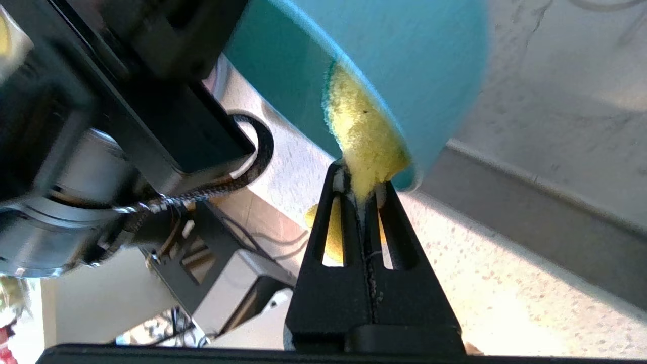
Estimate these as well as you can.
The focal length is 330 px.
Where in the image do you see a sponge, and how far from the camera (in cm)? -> (366, 137), 10.5 cm
